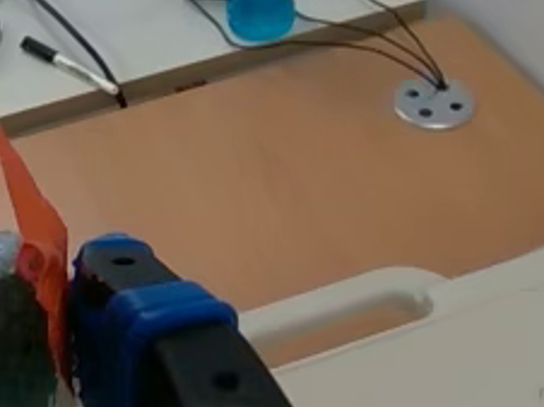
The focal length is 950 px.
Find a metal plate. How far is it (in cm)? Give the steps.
Position in the image: (424, 107)
Opposite edges: (395, 104), (472, 104)
Size in the image = 472 - 395 = 77 px
Actual size ~ 7.0 cm
Distance = focal length * actual size / size in the image = 950 * 7.0 / 77 = 86.4 cm
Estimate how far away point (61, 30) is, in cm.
97.9
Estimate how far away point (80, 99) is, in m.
0.908
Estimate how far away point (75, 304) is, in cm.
12.3
